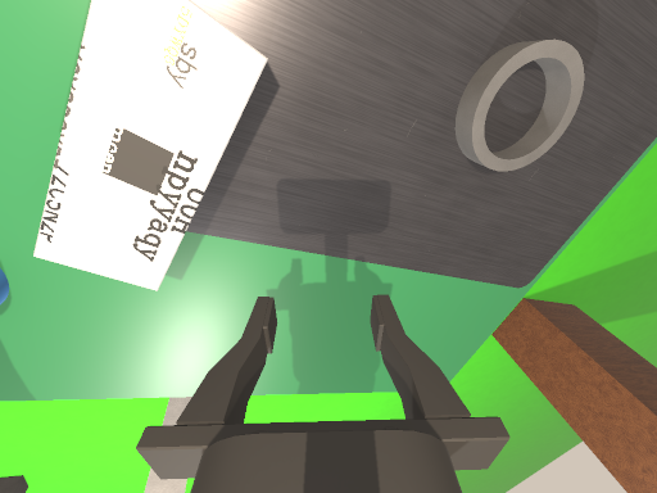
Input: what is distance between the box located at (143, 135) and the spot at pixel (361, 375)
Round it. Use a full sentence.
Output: The actual distance between the box located at (143, 135) and the spot at pixel (361, 375) is close to 42 cm.
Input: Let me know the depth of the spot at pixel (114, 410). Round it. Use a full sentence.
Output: The spot at pixel (114, 410) sits 137 cm from the camera.
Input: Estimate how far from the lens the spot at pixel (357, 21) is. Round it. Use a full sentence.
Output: The z-distance from the camera to the spot at pixel (357, 21) is 19 cm.
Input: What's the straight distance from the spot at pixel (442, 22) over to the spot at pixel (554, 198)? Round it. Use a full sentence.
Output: The segment joining the spot at pixel (442, 22) and the spot at pixel (554, 198) has a length of 24 cm.
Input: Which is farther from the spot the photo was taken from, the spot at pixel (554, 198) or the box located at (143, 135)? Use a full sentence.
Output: Of the spot at pixel (554, 198) and the box located at (143, 135), the one sitting further away is the spot at pixel (554, 198).
